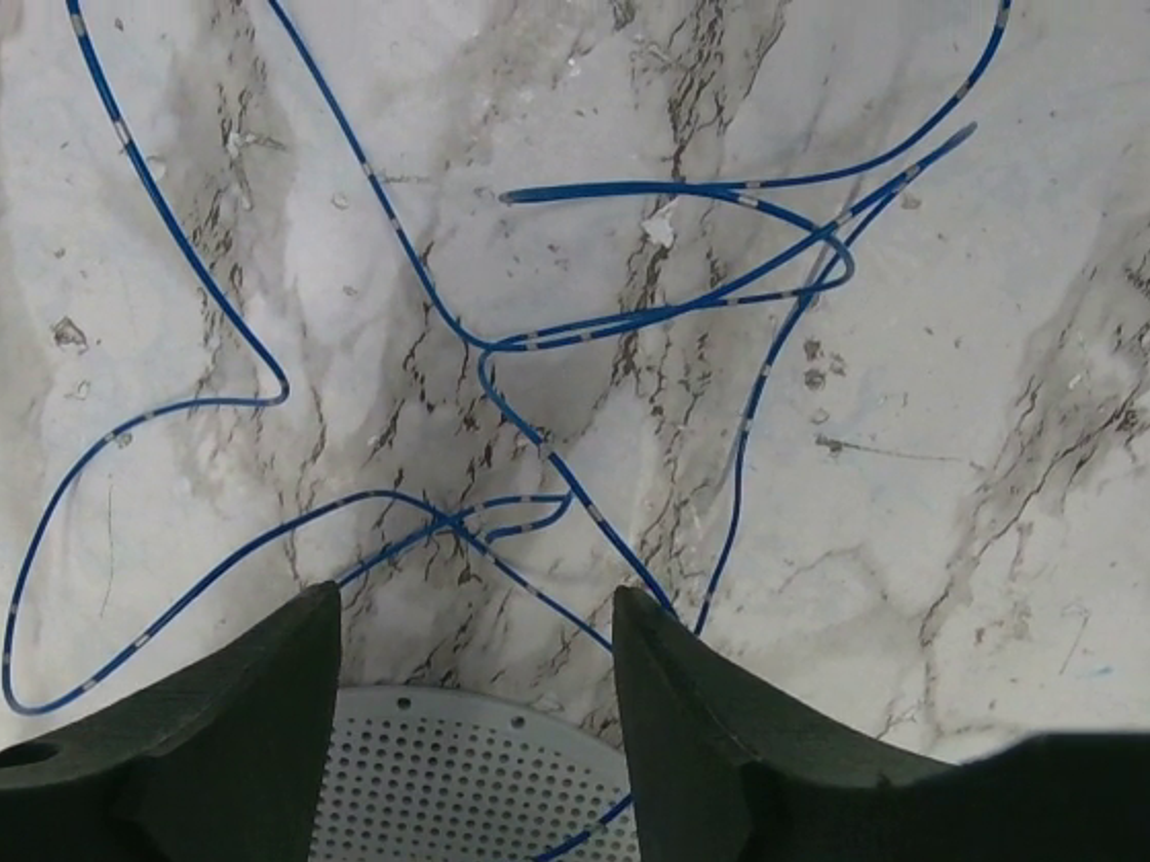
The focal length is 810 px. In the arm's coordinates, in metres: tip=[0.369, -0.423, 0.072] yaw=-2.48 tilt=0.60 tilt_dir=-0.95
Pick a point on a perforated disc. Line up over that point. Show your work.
Perforated disc: at (448, 780)
Going straight down, the gripper lands at: (479, 525)
Error right in the image ≈ -0.009 m
Error up in the image ≈ -0.074 m
Image right, in the arm's axes = (cos(yaw), sin(yaw)) = (cos(-2.48), sin(-2.48)) = (-0.789, -0.614)
Image up, in the arm's axes = (-sin(yaw), cos(yaw)) = (0.614, -0.789)
Move = error right * image right + error up * image up = -0.009 * (-0.789, -0.614) + (-0.074) * (0.614, -0.789) = (-0.038, 0.064) m
Target = tip + move = (0.369, -0.423) + (-0.038, 0.064) = (0.331, -0.359) m
Length of the move = sqrt((-0.038)^2 + 0.064^2) = 0.074 m
Lined up already (within 0.02 m)? 0.074 >= 0.02, so no
